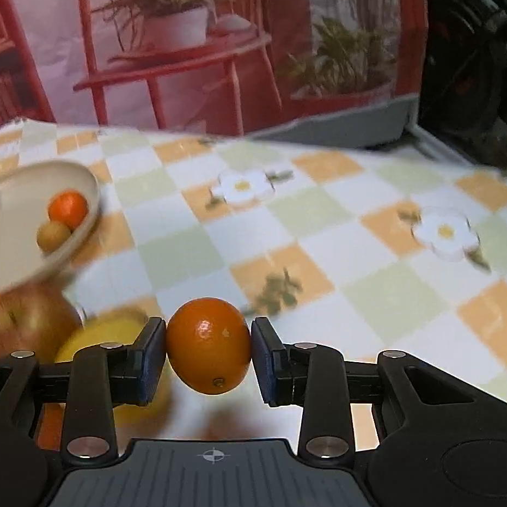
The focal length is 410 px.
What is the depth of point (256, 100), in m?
0.972
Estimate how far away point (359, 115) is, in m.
1.090
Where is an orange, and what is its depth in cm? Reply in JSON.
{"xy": [207, 333], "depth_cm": 13.5}
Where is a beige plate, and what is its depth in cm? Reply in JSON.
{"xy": [4, 259], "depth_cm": 33.6}
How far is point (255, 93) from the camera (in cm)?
96.0
